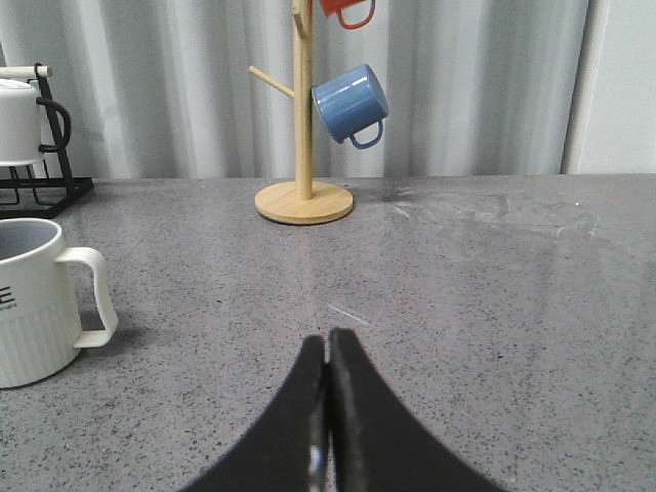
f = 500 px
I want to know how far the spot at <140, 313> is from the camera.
Roughly 17.0 inches.
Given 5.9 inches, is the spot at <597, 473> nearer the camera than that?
No.
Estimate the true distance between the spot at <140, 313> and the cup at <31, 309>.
Roughly 4.2 inches.
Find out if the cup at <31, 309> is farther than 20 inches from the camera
No.
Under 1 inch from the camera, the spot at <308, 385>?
No.
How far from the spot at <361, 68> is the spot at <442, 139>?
Roughly 9.8 inches.
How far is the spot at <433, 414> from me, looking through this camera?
Roughly 12.4 inches.
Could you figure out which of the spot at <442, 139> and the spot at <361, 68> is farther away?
The spot at <442, 139>.
